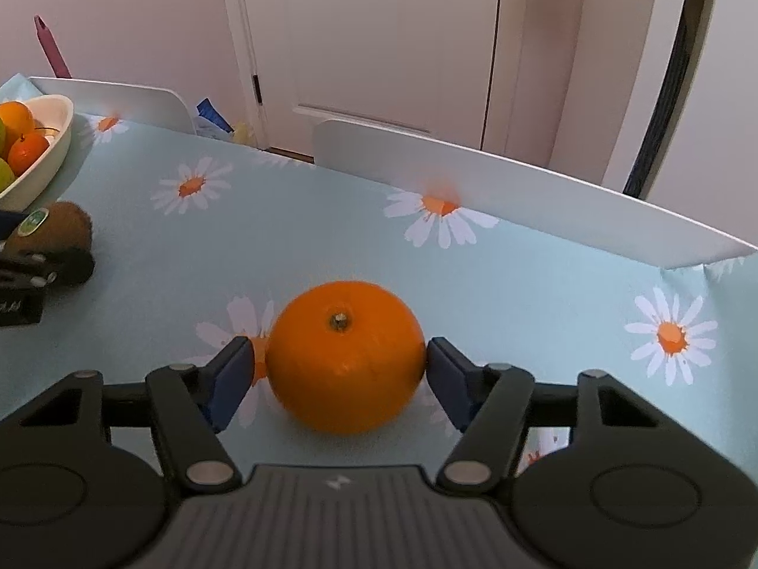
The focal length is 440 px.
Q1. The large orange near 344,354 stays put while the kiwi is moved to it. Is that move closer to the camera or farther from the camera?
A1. closer

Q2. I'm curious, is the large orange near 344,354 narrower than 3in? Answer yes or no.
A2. yes

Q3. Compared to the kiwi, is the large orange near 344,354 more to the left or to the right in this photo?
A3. right

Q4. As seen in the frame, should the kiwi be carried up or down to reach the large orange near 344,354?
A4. down

